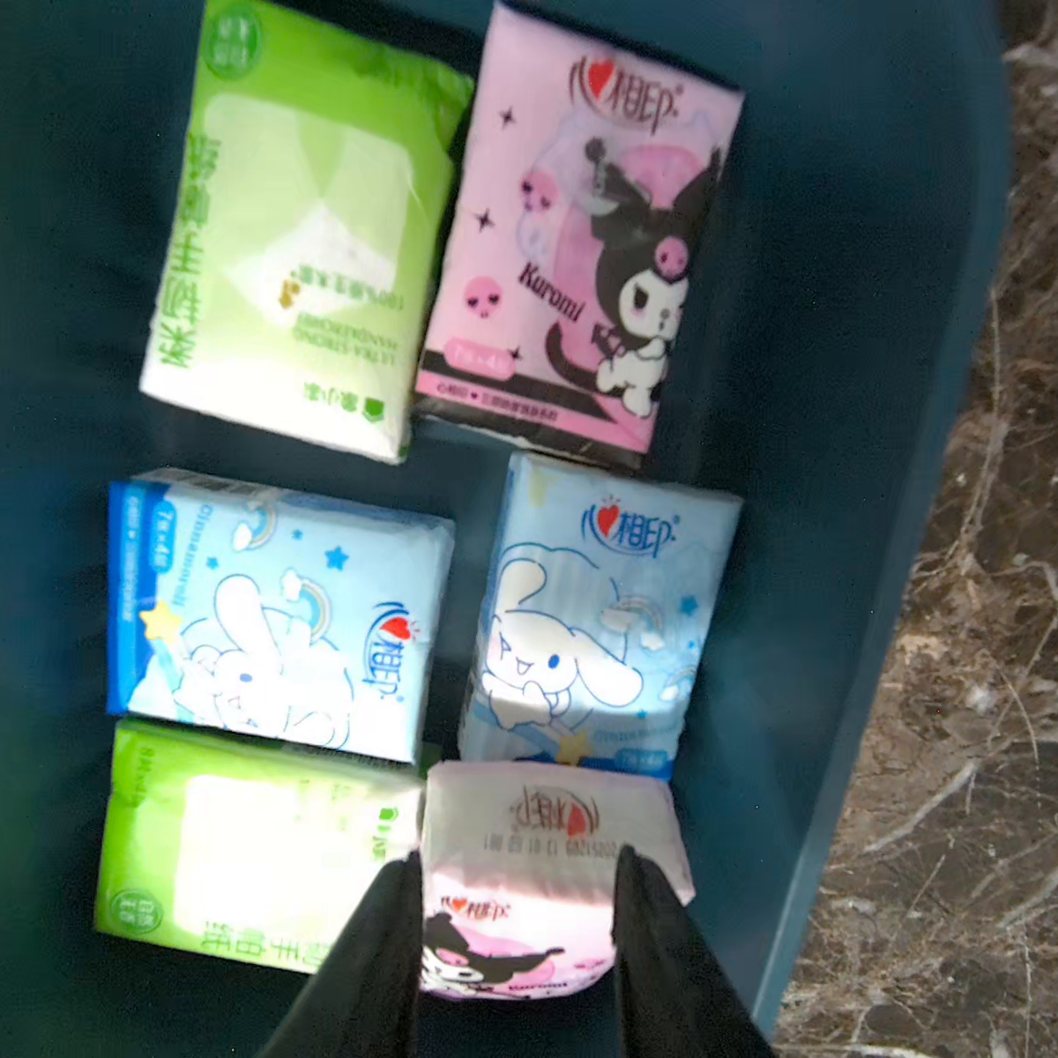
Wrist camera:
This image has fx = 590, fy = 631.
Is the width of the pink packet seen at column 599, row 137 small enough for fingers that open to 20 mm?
no

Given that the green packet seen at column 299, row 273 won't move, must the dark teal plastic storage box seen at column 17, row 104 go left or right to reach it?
right

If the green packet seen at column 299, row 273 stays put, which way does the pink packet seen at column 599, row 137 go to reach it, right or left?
left

